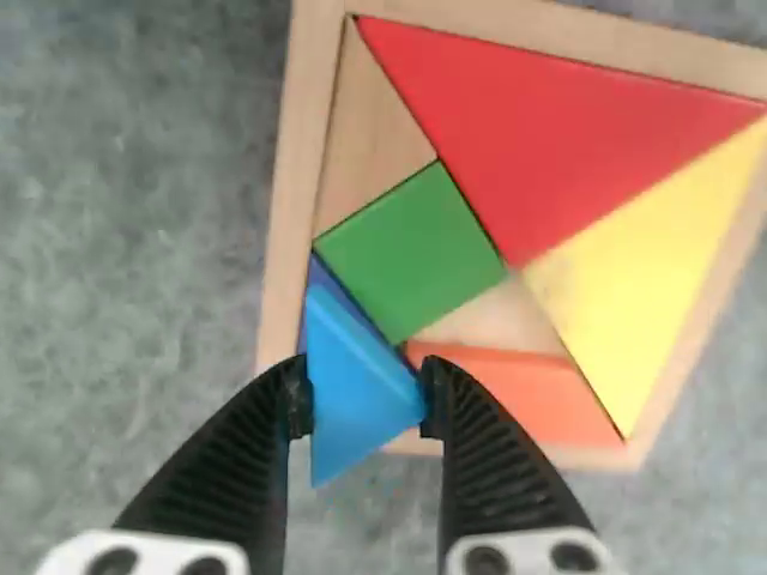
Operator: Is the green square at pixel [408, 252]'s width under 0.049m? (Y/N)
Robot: Y
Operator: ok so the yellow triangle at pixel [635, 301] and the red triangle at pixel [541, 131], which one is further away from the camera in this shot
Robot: the yellow triangle
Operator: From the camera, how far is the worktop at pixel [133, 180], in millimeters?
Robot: 126mm
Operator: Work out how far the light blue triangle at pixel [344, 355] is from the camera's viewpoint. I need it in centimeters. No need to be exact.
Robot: 12cm
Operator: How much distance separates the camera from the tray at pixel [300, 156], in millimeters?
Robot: 121mm
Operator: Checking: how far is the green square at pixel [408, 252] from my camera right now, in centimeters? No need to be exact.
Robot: 13cm
